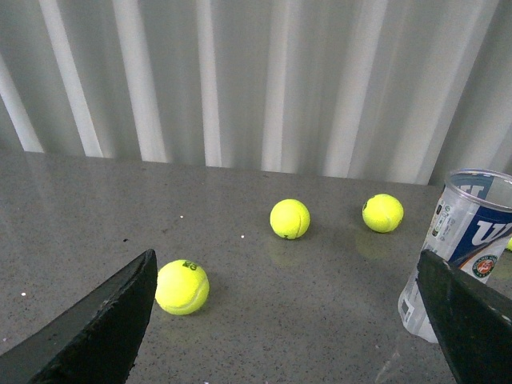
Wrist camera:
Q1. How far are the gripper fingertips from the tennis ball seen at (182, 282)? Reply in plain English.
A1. Measured from the fingertips, the tennis ball seen at (182, 282) is 304 millimetres away.

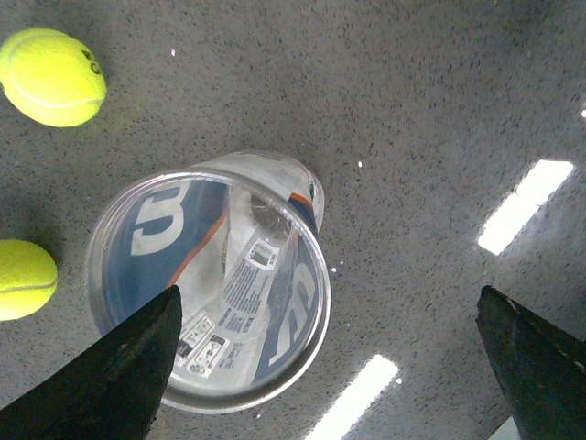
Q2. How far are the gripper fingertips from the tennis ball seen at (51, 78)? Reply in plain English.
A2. Measured from the fingertips, the tennis ball seen at (51, 78) is 262 millimetres away.

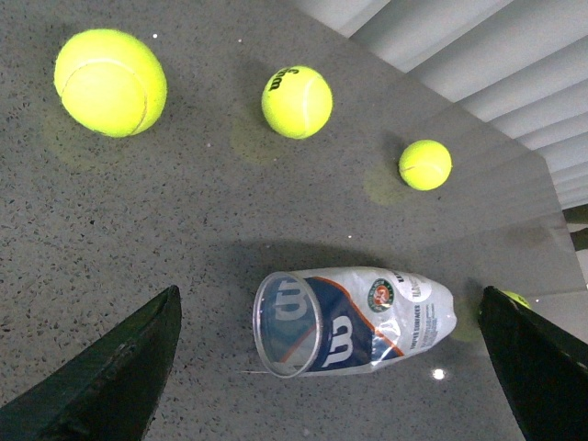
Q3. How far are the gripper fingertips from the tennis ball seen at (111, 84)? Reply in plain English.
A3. Measured from the fingertips, the tennis ball seen at (111, 84) is 201 millimetres away.

